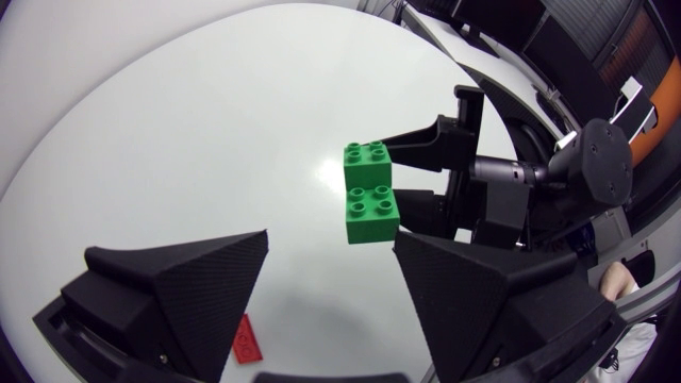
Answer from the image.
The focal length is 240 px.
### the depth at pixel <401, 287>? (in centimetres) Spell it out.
thirty-one centimetres

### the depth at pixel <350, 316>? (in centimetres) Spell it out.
twenty-eight centimetres

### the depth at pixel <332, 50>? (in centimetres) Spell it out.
fifty-seven centimetres

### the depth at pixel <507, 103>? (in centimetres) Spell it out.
one hundred three centimetres

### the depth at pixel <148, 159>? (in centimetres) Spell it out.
thirty-one centimetres

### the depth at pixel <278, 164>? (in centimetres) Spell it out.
thirty-seven centimetres

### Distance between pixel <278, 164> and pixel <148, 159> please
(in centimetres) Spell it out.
twenty-two centimetres

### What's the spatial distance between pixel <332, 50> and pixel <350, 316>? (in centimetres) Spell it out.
fifty-nine centimetres

